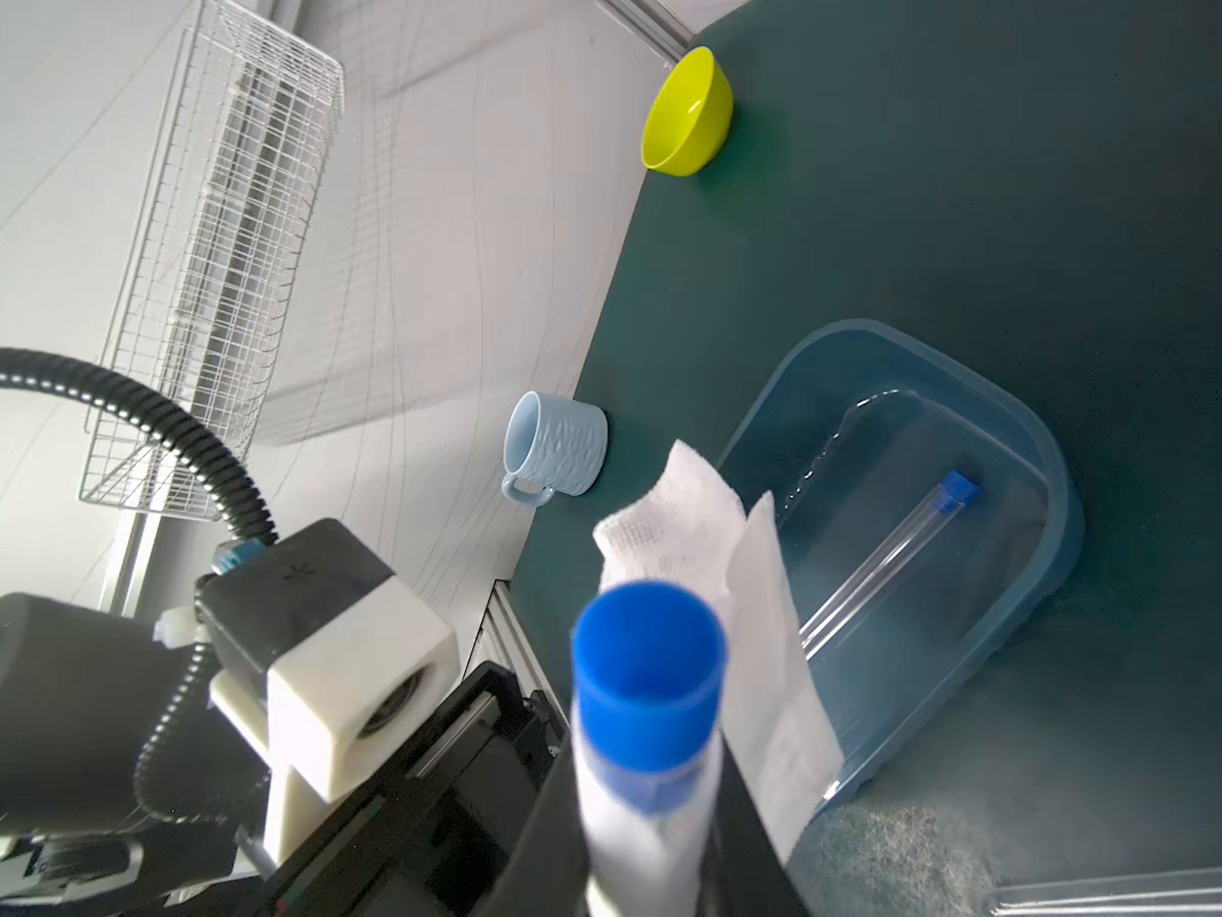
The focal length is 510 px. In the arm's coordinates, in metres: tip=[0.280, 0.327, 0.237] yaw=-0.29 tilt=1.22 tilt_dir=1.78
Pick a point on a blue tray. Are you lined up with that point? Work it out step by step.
Blue tray: pixel (871, 415)
Going straight down, the gripper lands at: (1064, 753)
Offset right in the image ≈ -0.040 m
Offset up in the image ≈ 0.171 m
Image right, in the arm's axes = (cos(yaw), sin(yaw)) = (cos(-0.29), sin(-0.29)) = (0.958, -0.286)
Image up, in the arm's axes = (-sin(yaw), cos(yaw)) = (0.286, 0.958)
Move = offset right · image right + offset up · image up = -0.040 · (0.958, -0.286) + 0.171 · (0.286, 0.958) = (0.011, 0.175) m
New position = tip + move = (0.280, 0.327) + (0.011, 0.175) = (0.291, 0.502) m
Distance to move = √(0.011² + 0.175²) = 0.175 m
Lined up (within 0.02 m)? 0.175 ≥ 0.02, so no
